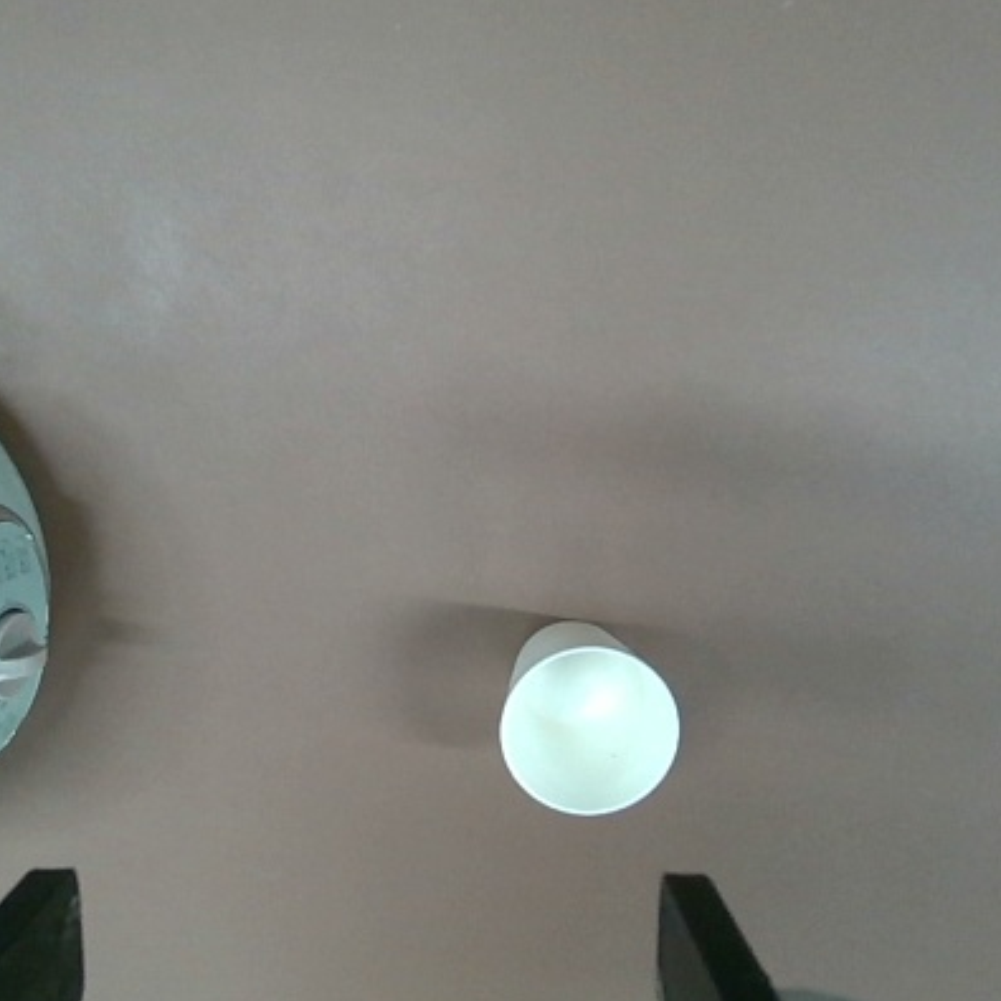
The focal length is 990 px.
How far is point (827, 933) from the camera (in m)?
0.530
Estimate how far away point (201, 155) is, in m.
0.460
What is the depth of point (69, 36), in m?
0.451
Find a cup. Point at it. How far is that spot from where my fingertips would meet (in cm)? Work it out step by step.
Where the fingertips would meet: pixel (369, 927), depth ≈ 16.4 cm
Cup: pixel (589, 715), depth ≈ 43.5 cm
Forward = object depth - fingertip depth = 43.5 - 16.4 = 27.1 cm
Right of the fingertips ≈ 8.0 cm
Down from the fingertips ≈ 0.9 cm
Straight-line distance = √(forward² + right² + down²) = √(27.1² + 8.0² + 0.9²) = 28.3 cm
